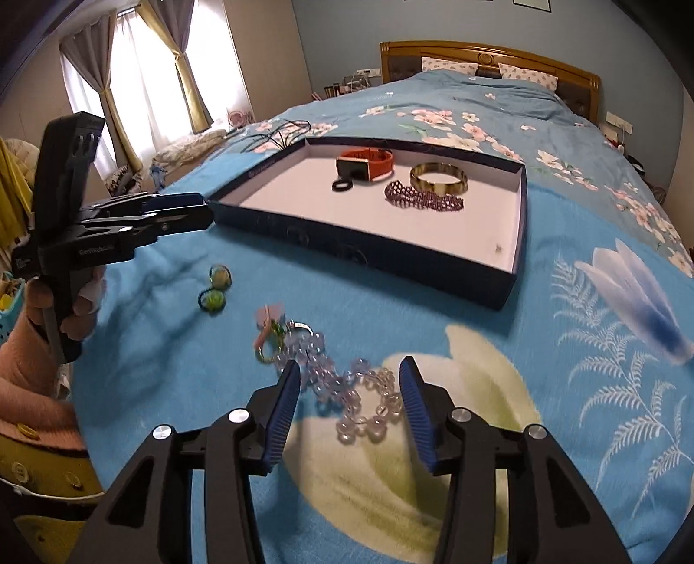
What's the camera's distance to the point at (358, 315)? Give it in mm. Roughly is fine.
The camera is 162 mm from the point at (358, 315).
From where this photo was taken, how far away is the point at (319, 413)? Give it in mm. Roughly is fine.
Around 126 mm.
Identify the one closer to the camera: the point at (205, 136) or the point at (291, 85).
The point at (205, 136), I think.
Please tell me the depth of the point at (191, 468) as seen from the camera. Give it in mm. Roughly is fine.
The depth is 62 mm.
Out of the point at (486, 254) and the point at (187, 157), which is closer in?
The point at (486, 254), by the look of it.
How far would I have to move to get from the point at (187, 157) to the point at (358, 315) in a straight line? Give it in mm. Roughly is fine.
It comes to 2271 mm.
